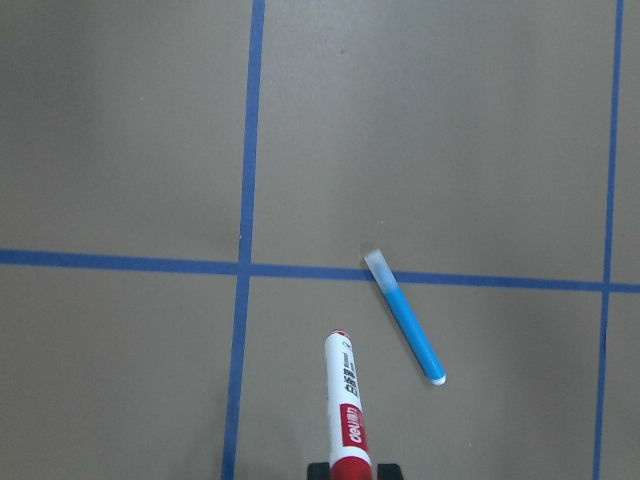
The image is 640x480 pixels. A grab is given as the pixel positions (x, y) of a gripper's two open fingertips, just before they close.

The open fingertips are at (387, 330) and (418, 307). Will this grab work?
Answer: Yes

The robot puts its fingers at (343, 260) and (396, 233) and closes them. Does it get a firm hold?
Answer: No

